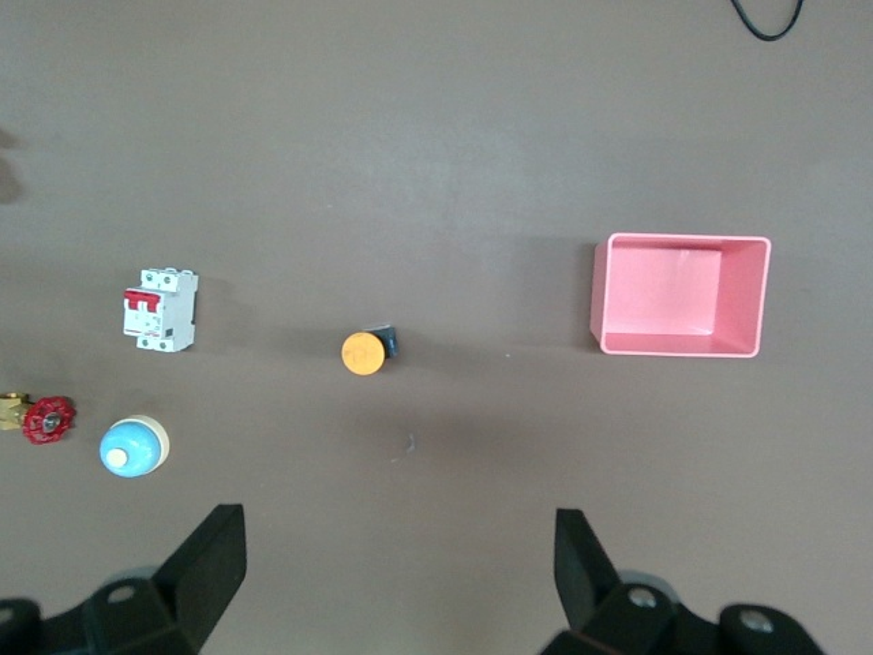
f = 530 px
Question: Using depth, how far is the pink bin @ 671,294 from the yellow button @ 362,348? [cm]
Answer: 31.9 cm

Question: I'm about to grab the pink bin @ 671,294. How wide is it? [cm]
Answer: 15.0 cm

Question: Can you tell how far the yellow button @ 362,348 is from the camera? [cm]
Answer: 47.7 cm

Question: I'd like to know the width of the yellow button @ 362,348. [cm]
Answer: 3.9 cm

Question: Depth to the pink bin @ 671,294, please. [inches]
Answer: 21.3 in

